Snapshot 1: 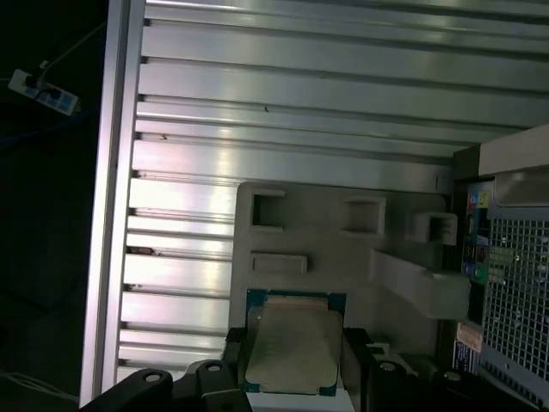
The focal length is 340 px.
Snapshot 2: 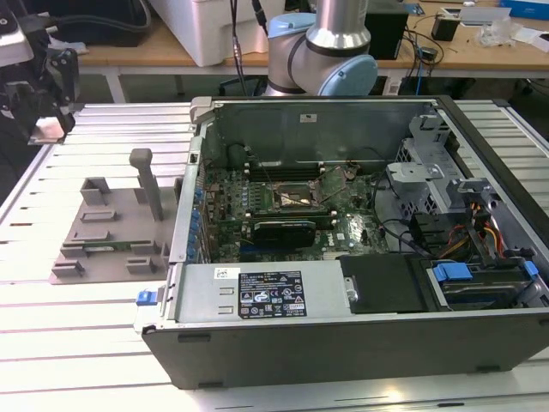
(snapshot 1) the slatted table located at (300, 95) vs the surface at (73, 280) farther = the surface at (73, 280)
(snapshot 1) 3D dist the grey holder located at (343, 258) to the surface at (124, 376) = 26 centimeters
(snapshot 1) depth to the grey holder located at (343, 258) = 35 centimeters
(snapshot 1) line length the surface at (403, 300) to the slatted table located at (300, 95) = 24 centimeters
